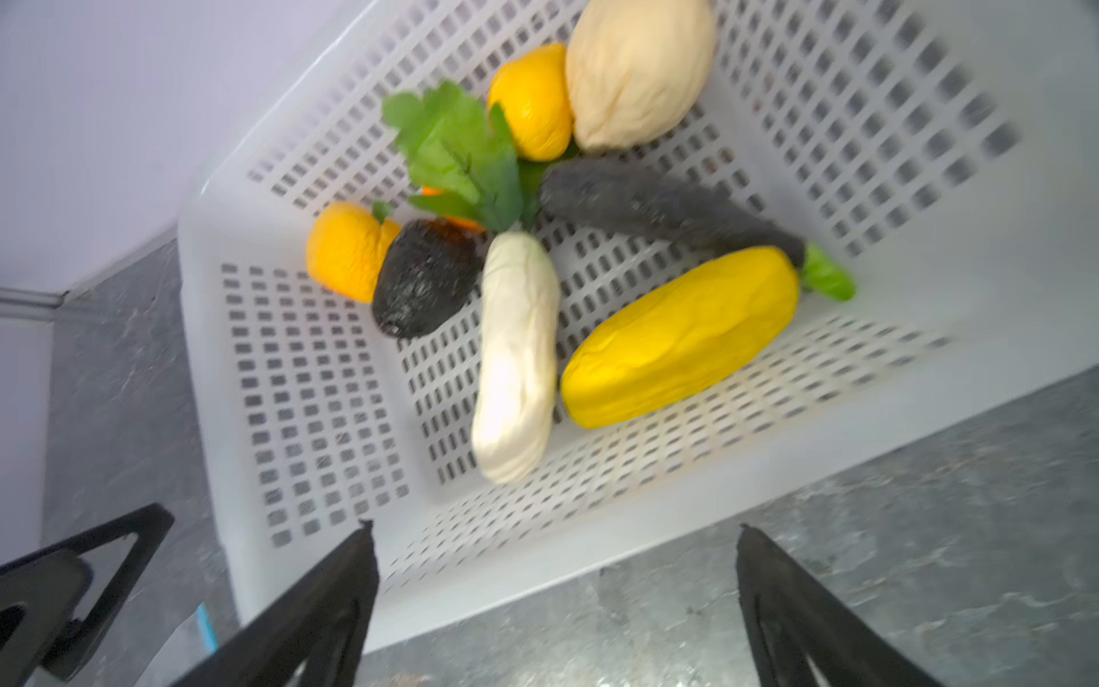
To fit around the food at column 696, row 330, the fingers should spread 0.05 meters.
End to end, the food at column 696, row 330 spans about 0.12 meters.
The food at column 696, row 330 and the white perforated basket at column 890, row 122 sit about 0.10 meters from each other.
